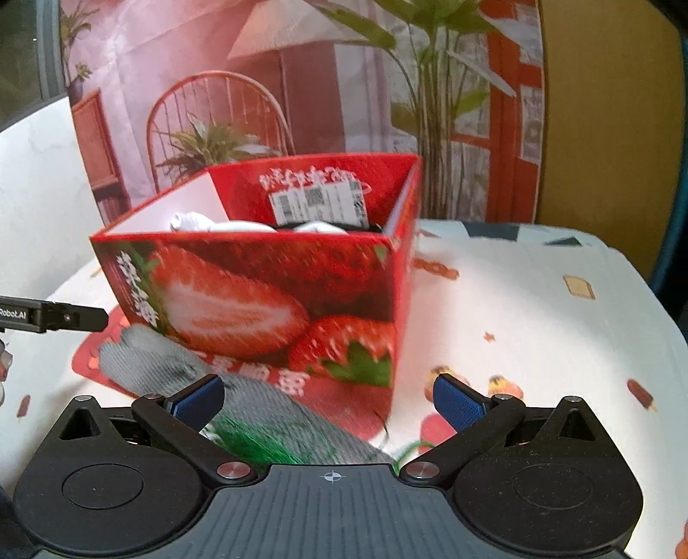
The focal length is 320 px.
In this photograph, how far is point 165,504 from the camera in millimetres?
43

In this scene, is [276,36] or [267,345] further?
[276,36]

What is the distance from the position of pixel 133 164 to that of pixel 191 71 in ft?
1.103

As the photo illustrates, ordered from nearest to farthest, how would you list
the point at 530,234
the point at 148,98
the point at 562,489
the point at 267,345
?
1. the point at 562,489
2. the point at 267,345
3. the point at 530,234
4. the point at 148,98

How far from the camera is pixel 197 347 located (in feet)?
0.994

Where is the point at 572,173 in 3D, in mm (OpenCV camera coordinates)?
(456, -242, 448)

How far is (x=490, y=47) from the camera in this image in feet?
1.272

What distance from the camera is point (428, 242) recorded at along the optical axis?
17.25 inches

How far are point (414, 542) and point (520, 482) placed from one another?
0.025 m

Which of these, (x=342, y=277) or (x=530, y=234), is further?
(x=530, y=234)

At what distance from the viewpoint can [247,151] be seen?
0.647 metres

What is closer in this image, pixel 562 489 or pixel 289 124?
pixel 562 489

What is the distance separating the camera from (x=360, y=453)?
17.7 centimetres

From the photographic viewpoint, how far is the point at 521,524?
0.121 feet

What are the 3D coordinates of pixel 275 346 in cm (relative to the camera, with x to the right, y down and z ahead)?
(-4.5, 3.7, 25.7)

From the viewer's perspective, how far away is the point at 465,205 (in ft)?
1.938

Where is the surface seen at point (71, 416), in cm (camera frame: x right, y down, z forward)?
(-7.4, 3.3, 6.5)

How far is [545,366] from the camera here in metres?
0.235

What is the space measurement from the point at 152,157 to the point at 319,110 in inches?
18.95

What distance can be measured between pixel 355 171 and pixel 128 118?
28.50 inches

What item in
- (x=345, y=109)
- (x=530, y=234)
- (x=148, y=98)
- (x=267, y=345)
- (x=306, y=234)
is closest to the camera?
(x=306, y=234)

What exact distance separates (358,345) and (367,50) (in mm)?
544

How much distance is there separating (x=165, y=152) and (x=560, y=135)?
0.898 metres
